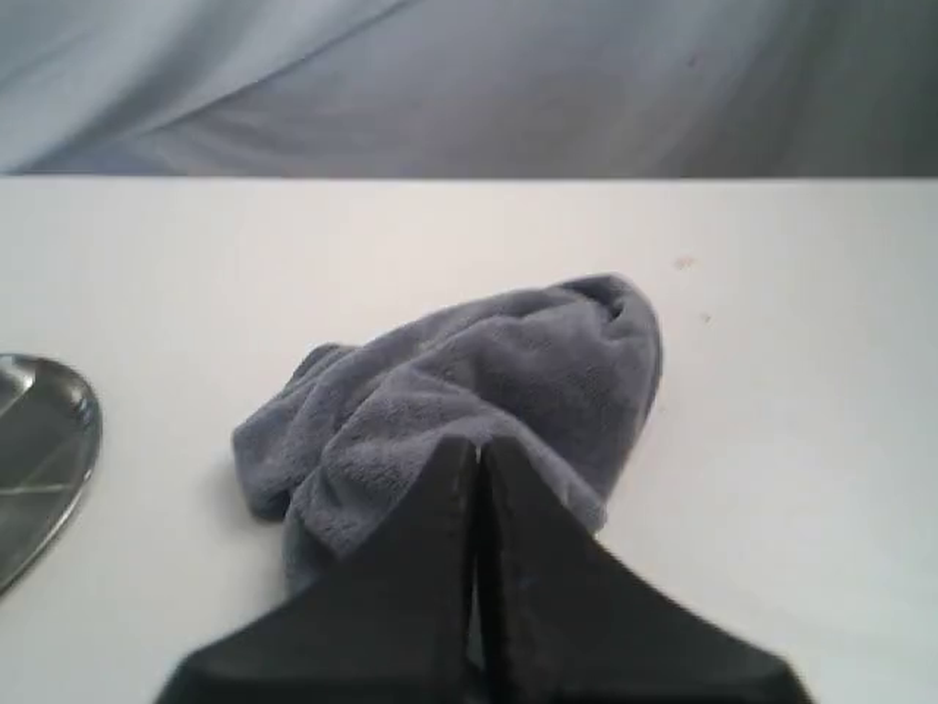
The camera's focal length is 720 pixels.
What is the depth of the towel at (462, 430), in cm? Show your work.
Real size ≈ 26.8 cm
Edges: (238, 477), (657, 390)
Apparent size = √((657 − 238)² + (477 − 390)²) = 428 px
Depth = focal length × real size / apparent size = 720 × 26.8 / 428 = 45.1 cm
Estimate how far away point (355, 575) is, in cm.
7.3
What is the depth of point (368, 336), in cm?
57.3
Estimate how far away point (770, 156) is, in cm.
126.2
